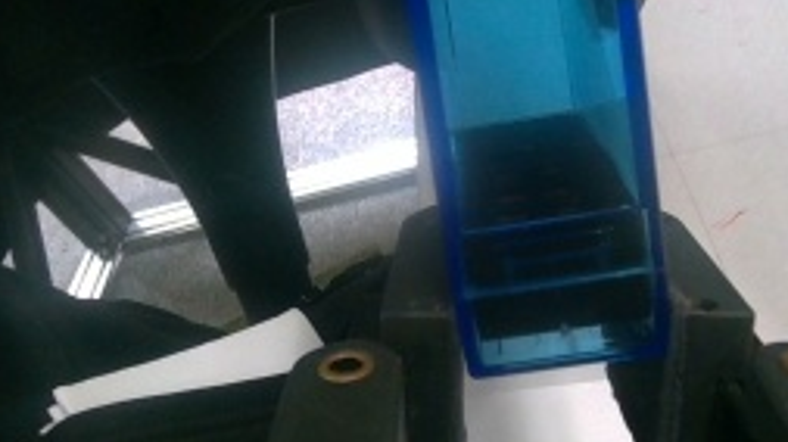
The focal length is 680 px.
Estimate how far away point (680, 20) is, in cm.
32.6
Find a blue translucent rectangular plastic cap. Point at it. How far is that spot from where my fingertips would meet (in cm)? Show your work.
Where the fingertips would meet: pixel (529, 259), depth ≈ 11.2 cm
Blue translucent rectangular plastic cap: pixel (543, 42), depth ≈ 8.0 cm
Forward = object depth - fingertip depth = 8.0 - 11.2 = -3.2 cm
Right of the fingertips ≈ -0.1 cm
Down from the fingertips ≈ -2.7 cm
Total distance = √(forward² + right² + down²) = √((-3.2)² + (-0.1)² + (-2.7)²) = 4.2 cm
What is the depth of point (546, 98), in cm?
8.1
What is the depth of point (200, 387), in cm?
23.5
